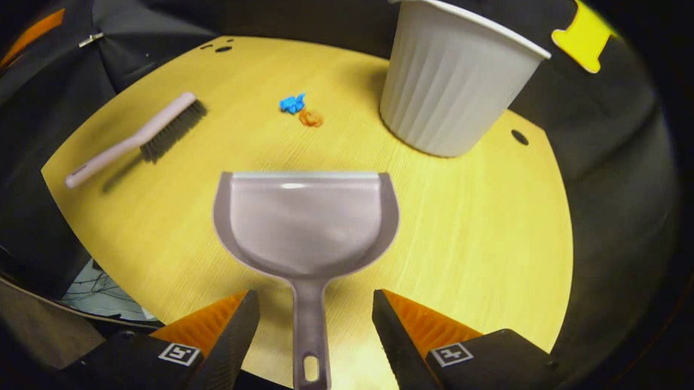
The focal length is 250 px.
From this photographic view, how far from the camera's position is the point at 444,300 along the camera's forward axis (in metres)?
0.21

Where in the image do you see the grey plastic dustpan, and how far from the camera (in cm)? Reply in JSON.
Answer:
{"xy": [306, 220], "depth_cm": 23.5}

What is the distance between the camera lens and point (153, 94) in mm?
337

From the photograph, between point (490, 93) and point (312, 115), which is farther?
point (312, 115)

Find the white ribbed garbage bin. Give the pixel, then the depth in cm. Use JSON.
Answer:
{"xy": [452, 78], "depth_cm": 20.0}

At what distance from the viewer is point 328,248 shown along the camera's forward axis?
0.730 ft

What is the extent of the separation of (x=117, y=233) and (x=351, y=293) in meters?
0.28

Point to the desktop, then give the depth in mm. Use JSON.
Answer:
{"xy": [471, 239], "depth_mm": 255}

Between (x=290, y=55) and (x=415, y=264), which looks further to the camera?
(x=290, y=55)

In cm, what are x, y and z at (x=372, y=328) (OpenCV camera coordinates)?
(2.8, 13.6, 18.6)

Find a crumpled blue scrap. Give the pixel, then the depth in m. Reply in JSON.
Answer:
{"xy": [291, 103], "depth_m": 0.319}

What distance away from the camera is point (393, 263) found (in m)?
0.23

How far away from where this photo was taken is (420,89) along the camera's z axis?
236mm

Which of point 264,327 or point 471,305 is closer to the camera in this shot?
point 264,327

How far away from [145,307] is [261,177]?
206 mm

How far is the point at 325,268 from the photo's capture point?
209mm

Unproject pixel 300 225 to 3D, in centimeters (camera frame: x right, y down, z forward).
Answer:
(-4.5, 3.4, 23.1)

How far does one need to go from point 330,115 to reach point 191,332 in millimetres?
338

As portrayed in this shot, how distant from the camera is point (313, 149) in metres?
0.29

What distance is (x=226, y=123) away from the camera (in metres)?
0.30

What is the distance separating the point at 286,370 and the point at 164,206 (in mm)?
236
